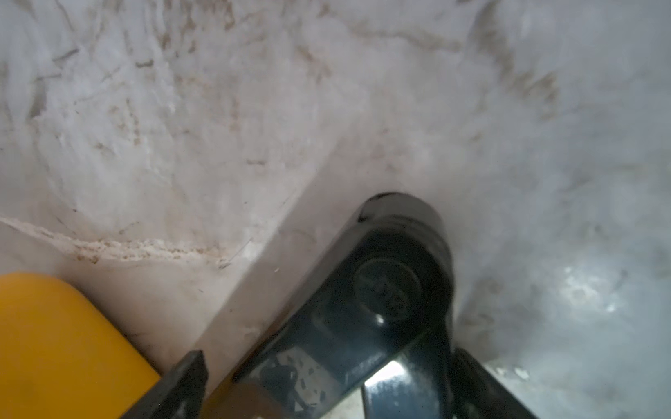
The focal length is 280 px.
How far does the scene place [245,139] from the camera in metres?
0.097

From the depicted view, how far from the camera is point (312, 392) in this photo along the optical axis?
0.089 metres

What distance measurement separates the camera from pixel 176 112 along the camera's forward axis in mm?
101

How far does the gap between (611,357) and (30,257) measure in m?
0.271

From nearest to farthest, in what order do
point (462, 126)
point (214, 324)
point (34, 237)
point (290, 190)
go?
point (462, 126)
point (290, 190)
point (214, 324)
point (34, 237)

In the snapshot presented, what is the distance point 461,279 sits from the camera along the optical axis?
3.51 inches

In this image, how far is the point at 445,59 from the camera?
0.074 metres

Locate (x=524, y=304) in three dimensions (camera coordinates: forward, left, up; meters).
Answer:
(0.086, -0.058, -0.027)

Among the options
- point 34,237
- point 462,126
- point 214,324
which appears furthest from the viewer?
point 34,237

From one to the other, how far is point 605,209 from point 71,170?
7.98 inches

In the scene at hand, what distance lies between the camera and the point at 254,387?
98 millimetres

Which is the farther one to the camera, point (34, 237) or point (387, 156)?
point (34, 237)

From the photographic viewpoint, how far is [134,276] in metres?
0.134

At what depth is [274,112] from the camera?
91 millimetres

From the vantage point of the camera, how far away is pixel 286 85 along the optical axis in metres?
0.088

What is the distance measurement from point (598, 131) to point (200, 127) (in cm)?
12.0

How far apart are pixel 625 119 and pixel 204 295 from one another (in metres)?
0.152

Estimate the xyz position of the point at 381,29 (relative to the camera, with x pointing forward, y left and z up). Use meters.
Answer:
(0.076, -0.012, 0.046)

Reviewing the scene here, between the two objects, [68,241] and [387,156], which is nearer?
[387,156]

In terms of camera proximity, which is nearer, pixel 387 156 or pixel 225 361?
pixel 387 156

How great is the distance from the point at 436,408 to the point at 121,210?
5.75 inches

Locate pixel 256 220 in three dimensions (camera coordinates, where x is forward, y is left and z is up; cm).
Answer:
(10.5, 3.0, -0.4)

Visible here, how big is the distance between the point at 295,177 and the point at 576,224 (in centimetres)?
8.3
